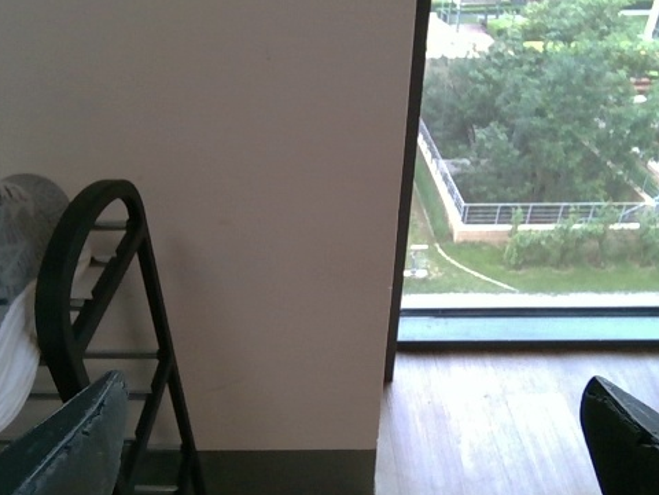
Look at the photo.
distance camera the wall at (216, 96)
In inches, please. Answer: Around 19.7 inches.
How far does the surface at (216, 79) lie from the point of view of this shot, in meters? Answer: 0.493 meters or so.
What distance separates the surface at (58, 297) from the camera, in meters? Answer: About 0.303 meters from the camera.
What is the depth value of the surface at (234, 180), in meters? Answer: Maybe 0.542 meters.
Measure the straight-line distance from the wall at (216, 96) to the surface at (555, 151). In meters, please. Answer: It's about 0.692 meters.
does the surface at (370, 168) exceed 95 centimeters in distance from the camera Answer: no
